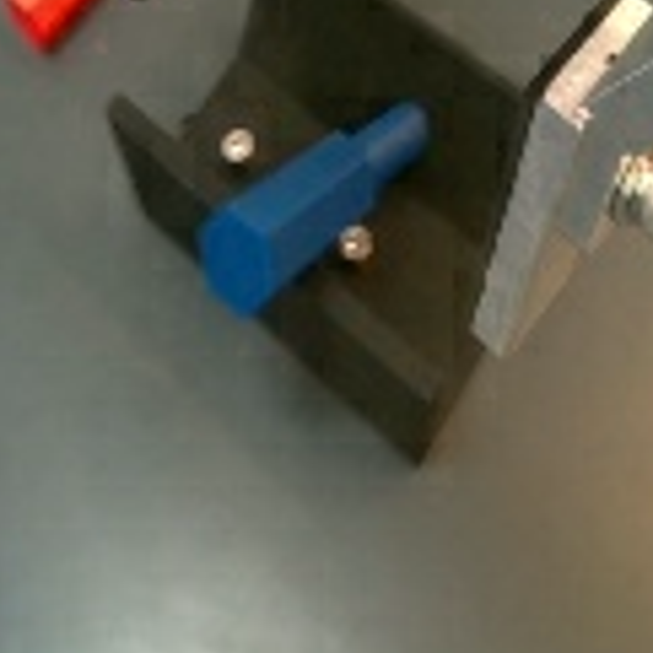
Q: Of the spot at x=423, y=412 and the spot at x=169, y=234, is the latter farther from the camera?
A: Yes.
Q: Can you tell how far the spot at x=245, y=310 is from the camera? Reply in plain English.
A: Looks like 21.3 centimetres.
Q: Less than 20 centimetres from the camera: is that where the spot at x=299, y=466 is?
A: No.
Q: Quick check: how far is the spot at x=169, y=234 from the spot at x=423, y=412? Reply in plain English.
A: It's about 10.8 centimetres.
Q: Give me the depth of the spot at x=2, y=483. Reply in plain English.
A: About 27.3 centimetres from the camera.
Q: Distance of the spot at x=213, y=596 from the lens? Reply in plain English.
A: Somewhere near 26.1 centimetres.
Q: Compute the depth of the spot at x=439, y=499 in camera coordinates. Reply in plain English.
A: Its depth is about 26.9 centimetres.
